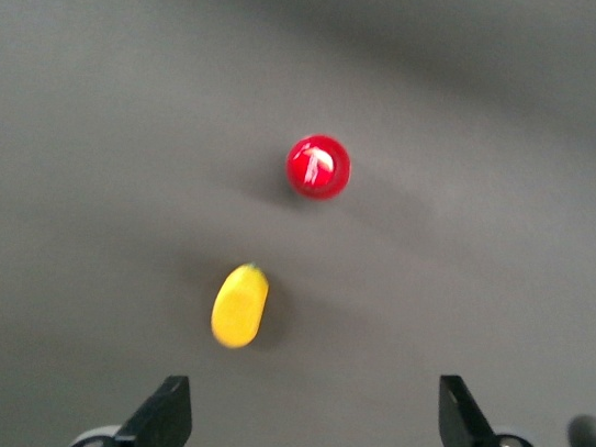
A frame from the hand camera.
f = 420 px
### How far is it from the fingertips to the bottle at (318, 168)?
19.1 centimetres

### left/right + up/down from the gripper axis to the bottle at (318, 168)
0.4 centimetres to the left / 8.4 centimetres up

